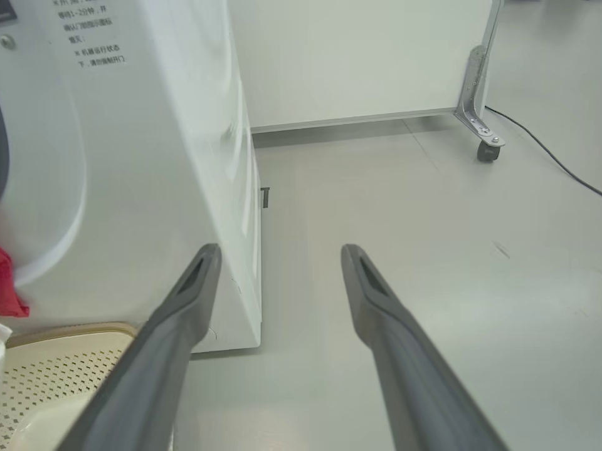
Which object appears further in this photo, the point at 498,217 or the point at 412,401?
the point at 498,217

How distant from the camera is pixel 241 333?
15.29 inches

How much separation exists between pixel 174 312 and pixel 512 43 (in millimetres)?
1814

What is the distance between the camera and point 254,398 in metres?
0.40

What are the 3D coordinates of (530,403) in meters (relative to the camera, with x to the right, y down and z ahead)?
(0.279, 0.218, 0.395)

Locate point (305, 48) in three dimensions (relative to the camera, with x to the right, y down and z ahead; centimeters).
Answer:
(0.8, -39.4, 68.5)

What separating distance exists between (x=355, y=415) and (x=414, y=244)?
0.32 m

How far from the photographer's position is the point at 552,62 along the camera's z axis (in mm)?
1201

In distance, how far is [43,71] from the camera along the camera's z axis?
6.56 inches

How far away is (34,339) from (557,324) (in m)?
0.69

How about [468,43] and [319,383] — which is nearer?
[319,383]

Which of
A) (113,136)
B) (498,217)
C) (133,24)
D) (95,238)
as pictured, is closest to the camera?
(133,24)

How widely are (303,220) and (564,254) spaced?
0.46 meters

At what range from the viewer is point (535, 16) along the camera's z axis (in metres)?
1.70

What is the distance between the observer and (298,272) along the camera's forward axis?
549mm

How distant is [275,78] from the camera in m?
0.72

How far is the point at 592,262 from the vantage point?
0.55 m
